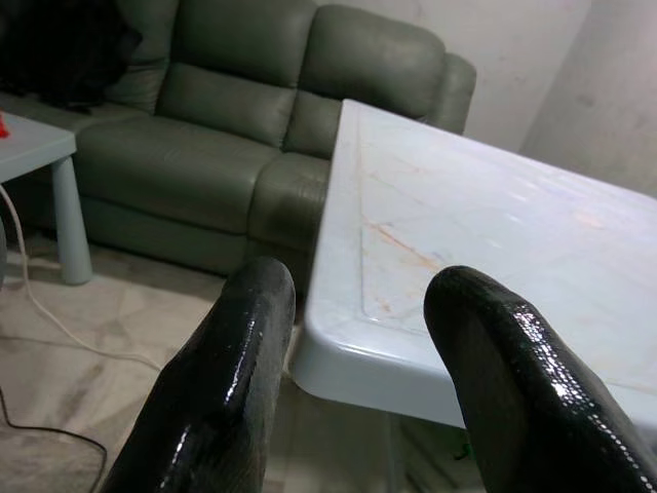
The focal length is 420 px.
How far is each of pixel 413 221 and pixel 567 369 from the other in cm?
36.0

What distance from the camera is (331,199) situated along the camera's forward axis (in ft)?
1.330

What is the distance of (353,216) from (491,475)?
1.059 ft

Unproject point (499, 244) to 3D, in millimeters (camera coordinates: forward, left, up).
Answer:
(426, -170, 1)

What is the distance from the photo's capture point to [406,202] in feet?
1.503

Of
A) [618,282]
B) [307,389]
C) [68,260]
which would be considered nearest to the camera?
[307,389]

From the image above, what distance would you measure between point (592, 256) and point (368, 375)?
381 millimetres

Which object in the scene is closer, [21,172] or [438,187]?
[438,187]

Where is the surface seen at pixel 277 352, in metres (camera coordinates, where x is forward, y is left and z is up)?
(0.078, 0.010, -0.020)

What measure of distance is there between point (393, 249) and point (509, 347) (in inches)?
11.21

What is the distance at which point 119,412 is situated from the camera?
2.885 feet

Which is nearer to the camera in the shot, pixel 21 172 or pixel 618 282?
pixel 618 282

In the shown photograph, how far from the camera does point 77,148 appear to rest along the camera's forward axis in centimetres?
109.4

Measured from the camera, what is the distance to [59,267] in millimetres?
1189

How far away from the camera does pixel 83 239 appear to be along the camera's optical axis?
3.708ft

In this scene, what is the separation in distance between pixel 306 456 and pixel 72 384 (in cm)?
53.1

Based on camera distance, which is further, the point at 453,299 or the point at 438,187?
the point at 438,187

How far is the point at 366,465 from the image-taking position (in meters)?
0.916

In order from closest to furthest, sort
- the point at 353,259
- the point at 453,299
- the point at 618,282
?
the point at 453,299
the point at 353,259
the point at 618,282

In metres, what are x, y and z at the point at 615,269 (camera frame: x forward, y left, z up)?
(0.462, -0.313, -0.026)

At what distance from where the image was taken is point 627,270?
18.47 inches

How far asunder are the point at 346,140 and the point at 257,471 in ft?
1.938

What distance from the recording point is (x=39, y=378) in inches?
35.22
